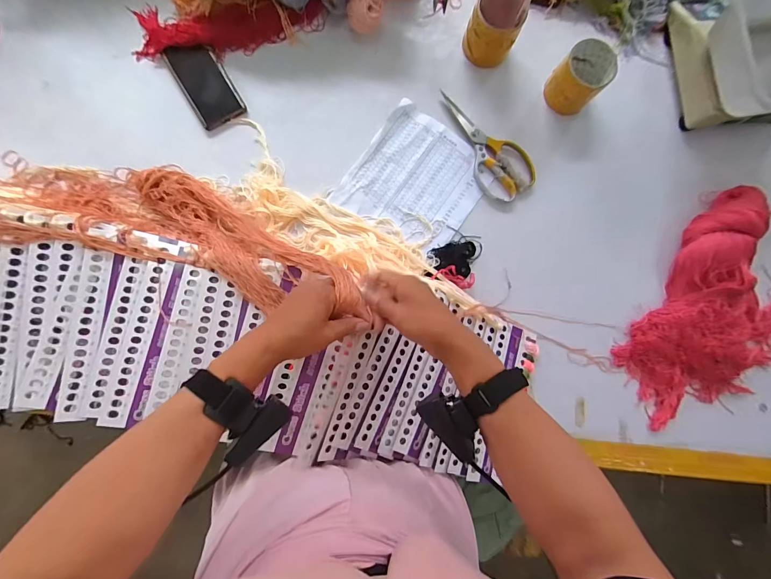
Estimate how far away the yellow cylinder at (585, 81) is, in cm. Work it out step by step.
Edges: (549, 107), (610, 46)
True span parallel to the image plane ≈ 14.7 cm
Span in pixels = √((610 − 549)² + (107 − 46)²) = 86 px
Focal length ≈ 350 px
Distance from the camera = focal length × true span ÷ span in pixels = 350 × 14.7 ÷ 86 = 59.8 cm
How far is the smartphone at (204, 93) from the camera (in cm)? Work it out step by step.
Edges: (172, 47), (220, 127)
True span parallel to the image plane ≈ 15.3 cm
Span in pixels = √((220 − 172)² + (127 − 47)²) = 93 px
Distance from the camera = focal length × true span ÷ span in pixels = 350 × 15.3 ÷ 93 = 57.6 cm
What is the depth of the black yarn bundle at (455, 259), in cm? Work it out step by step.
Edges: (427, 256), (477, 256)
True span parallel to the image plane ≈ 8.3 cm
Span in pixels = 477 − 427 = 50 px
Distance from the camera = focal length × true span ÷ span in pixels = 350 × 8.3 ÷ 50 = 58.1 cm
